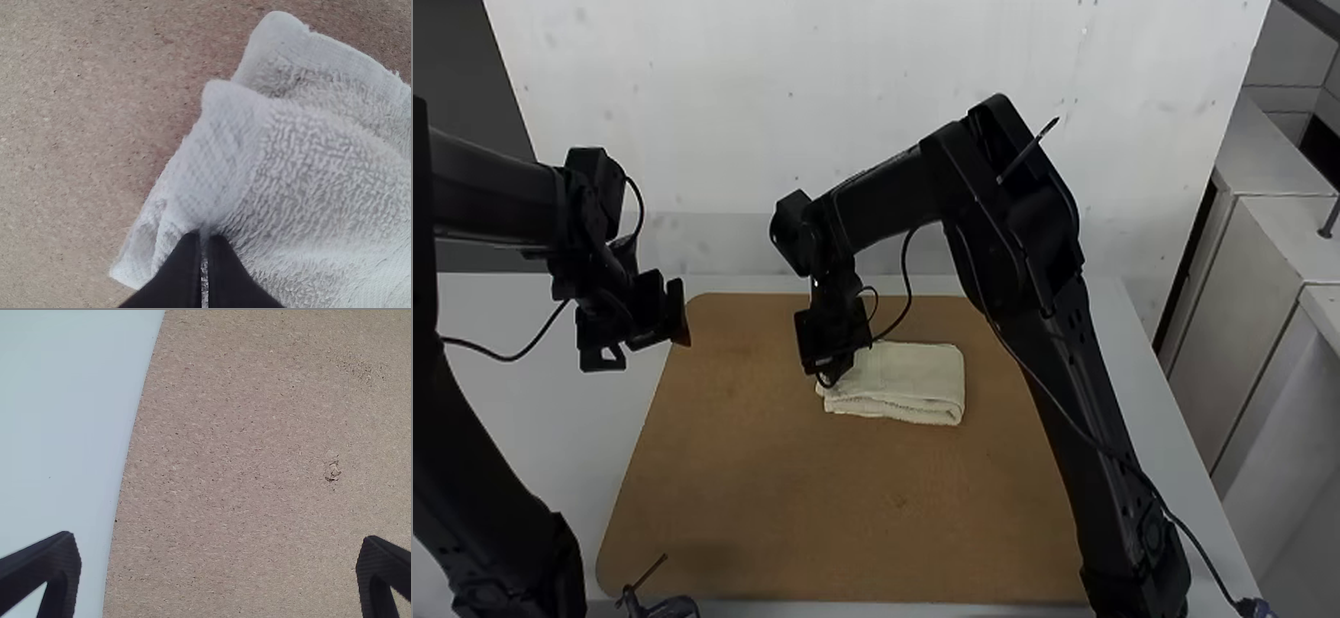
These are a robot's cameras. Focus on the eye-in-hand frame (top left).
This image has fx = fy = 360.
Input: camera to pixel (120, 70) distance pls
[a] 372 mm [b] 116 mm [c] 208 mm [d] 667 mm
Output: b
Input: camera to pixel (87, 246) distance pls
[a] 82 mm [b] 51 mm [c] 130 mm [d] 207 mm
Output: c
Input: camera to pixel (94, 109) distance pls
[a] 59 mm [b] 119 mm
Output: b
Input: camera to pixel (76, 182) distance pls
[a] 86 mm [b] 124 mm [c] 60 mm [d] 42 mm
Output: b
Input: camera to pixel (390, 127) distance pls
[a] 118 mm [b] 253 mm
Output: a
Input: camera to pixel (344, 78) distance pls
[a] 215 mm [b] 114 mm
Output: b
